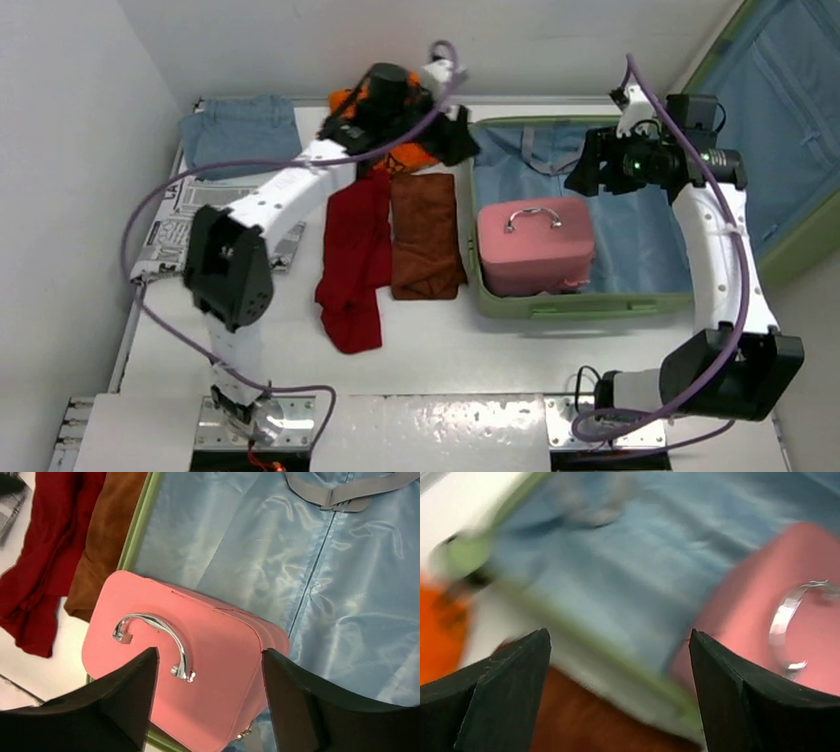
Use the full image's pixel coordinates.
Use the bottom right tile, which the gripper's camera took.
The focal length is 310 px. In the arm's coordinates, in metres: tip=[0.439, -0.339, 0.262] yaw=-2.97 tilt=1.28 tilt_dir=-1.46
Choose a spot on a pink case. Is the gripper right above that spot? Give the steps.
Pink case: at (749, 622)
Spot straight below the gripper: (591, 691)
Gap right in the image ≈ 0.123 m
Gap up in the image ≈ 0.042 m
Image right, in the arm's axes = (cos(yaw), sin(yaw)) = (cos(-2.97), sin(-2.97)) = (-0.985, -0.171)
Image up, in the arm's axes = (-sin(yaw), cos(yaw)) = (0.171, -0.985)
Move = gap right · image right + gap up · image up = 0.123 · (-0.985, -0.171) + 0.042 · (0.171, -0.985) = (-0.114, -0.062) m
New position = tip + move = (0.439, -0.339) + (-0.114, -0.062) = (0.325, -0.401) m
Distance to move = √((-0.114)² + (-0.062)²) = 0.130 m
Lined up (within 0.02 m)? 0.130 ≥ 0.02, so no
